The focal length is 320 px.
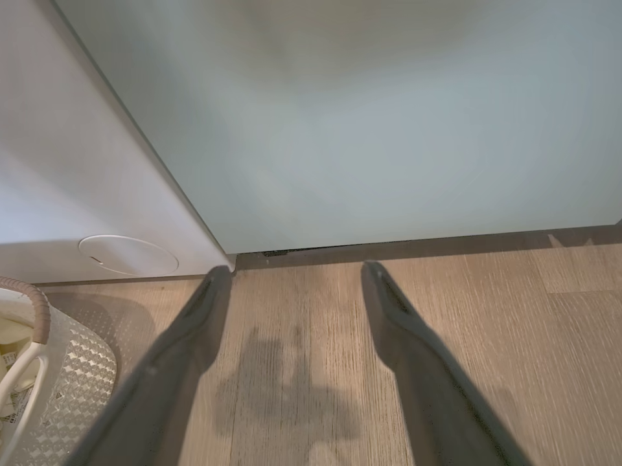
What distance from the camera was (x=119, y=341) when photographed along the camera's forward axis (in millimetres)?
409

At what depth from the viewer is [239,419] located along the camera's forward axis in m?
0.35

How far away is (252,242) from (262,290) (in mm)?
105

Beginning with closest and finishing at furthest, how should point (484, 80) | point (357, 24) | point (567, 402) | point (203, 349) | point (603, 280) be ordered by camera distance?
1. point (203, 349)
2. point (357, 24)
3. point (484, 80)
4. point (567, 402)
5. point (603, 280)

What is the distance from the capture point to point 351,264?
1.403 feet

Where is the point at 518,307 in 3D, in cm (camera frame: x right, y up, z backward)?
(24.4, -8.9, -38.0)

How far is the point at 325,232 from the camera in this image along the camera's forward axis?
325 mm

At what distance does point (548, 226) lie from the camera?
0.33 meters

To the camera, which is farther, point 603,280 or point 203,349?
point 603,280

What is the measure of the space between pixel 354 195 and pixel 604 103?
0.17 m

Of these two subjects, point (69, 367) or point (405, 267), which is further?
point (405, 267)

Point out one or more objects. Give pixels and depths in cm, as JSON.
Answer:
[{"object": "basket", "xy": [38, 310], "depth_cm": 27.6}, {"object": "pale green cabinet panel", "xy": [401, 129], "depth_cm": 21.6}, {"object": "washing machine", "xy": [45, 162], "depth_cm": 22.8}]

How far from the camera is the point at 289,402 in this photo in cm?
35.0

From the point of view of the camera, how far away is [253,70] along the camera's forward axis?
6.92 inches

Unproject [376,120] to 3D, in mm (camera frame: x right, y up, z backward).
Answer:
(42, 73, -209)

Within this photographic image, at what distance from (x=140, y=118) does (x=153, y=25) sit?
6.5cm

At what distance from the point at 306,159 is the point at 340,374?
25.0cm

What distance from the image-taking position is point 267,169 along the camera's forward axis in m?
0.24
